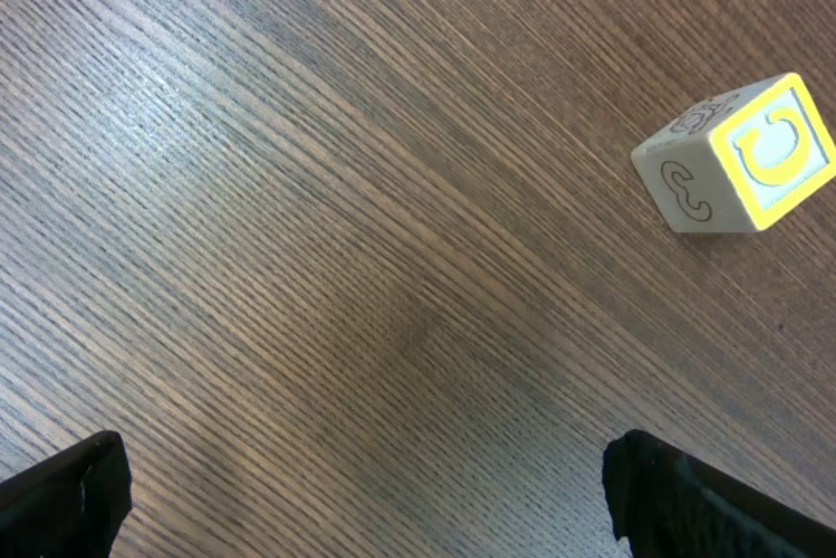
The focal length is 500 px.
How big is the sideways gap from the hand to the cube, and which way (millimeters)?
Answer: Close to 92 mm right.
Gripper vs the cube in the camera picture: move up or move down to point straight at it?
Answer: Up from the camera's view.
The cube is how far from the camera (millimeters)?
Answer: Around 125 mm.
